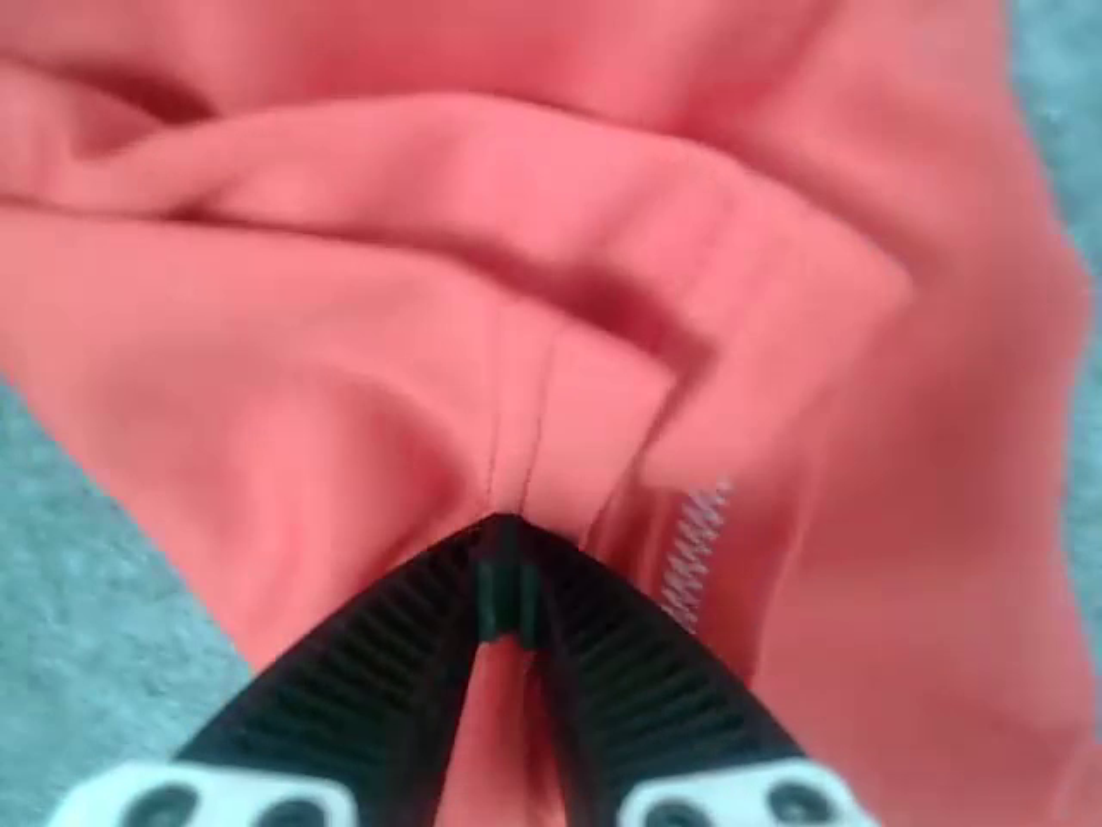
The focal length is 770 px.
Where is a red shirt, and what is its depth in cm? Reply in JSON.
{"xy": [431, 261], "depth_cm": 10.4}
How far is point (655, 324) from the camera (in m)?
0.109
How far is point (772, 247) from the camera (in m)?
0.102
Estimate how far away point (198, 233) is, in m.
0.102
